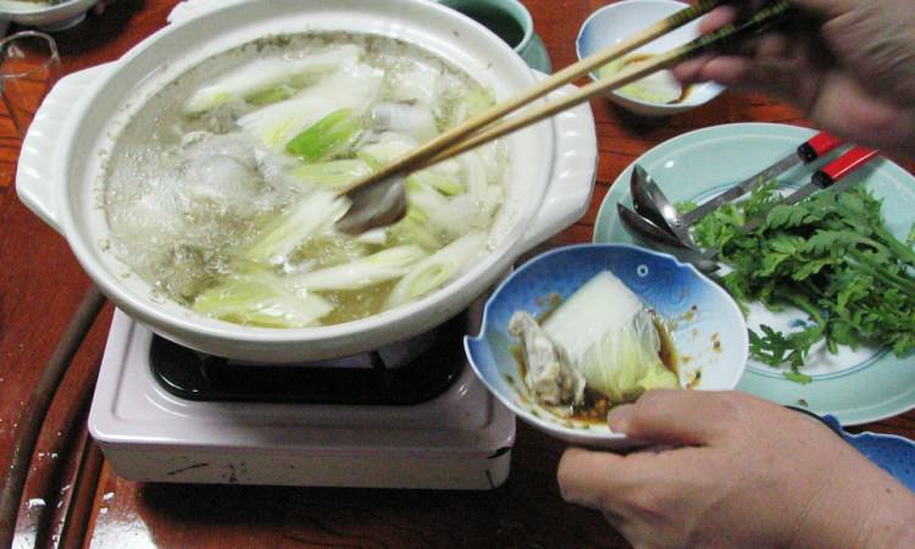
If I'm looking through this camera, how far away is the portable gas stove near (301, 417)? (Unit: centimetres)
Roughly 70.1 cm from the viewpoint.
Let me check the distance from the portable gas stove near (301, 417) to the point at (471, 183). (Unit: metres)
About 0.192 m, straight-line.
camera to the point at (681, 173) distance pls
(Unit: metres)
Its depth is about 0.929 m.
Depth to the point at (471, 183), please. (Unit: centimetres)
Somewhere near 74.2 cm.
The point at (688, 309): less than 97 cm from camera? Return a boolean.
true
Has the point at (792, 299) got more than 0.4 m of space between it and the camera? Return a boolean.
true
